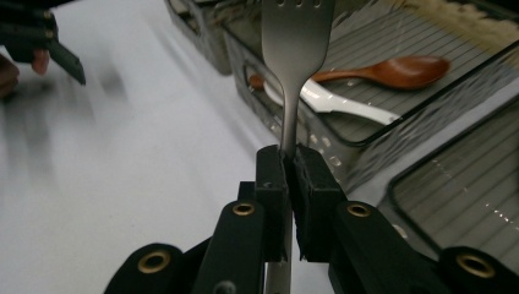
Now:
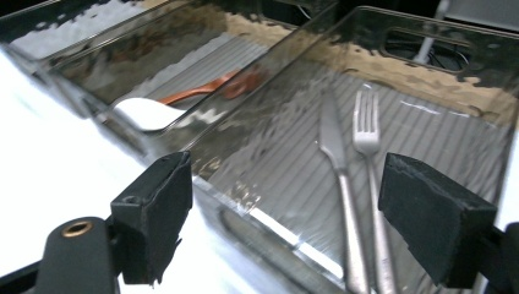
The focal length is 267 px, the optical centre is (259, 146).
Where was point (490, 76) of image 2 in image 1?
out of view
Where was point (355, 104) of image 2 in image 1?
out of view
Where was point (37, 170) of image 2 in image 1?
[179, 123]
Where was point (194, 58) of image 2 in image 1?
[346, 27]
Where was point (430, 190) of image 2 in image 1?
on the gripper
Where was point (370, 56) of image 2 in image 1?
out of view
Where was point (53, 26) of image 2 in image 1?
out of view
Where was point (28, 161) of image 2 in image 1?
[172, 110]
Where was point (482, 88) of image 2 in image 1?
out of view
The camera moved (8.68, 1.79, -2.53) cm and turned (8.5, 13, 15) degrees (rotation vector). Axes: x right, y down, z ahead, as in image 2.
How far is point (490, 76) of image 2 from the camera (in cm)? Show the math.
Match in image 1: out of view, so can't triangulate
Depth ≈ 24.2 cm
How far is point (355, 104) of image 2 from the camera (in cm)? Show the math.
Match in image 1: out of view, so can't triangulate
Depth ≈ 28.1 cm
